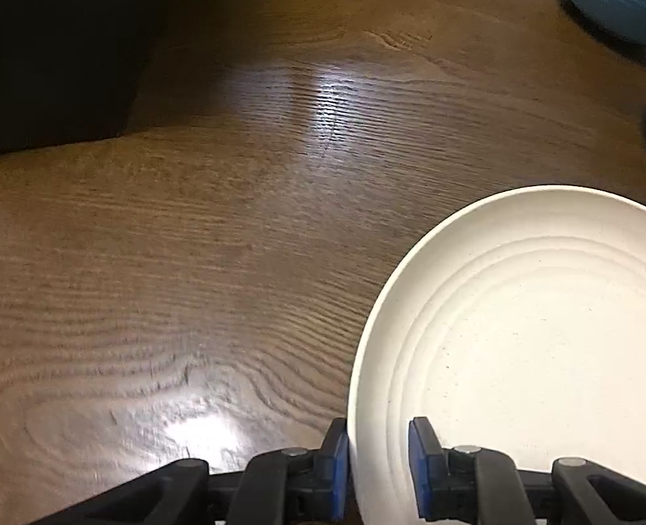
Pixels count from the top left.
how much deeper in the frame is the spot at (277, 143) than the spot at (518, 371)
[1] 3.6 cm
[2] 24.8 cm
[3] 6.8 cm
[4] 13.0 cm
3
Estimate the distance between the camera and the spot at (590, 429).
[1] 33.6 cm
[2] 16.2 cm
2
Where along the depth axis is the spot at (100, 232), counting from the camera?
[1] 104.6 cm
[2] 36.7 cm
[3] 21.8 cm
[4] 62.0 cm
3
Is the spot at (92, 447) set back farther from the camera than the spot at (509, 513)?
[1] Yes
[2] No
1
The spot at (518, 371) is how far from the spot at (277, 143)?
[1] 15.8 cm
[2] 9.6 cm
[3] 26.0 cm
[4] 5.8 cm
1
